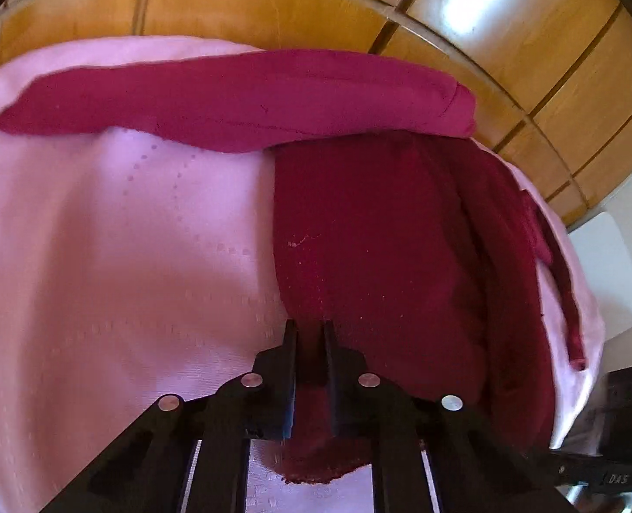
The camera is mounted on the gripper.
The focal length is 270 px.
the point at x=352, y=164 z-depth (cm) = 18.3
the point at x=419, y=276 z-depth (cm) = 14.5
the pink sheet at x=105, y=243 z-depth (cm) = 11.2
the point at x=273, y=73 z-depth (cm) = 15.4
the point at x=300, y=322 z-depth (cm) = 11.9
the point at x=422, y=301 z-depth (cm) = 13.8
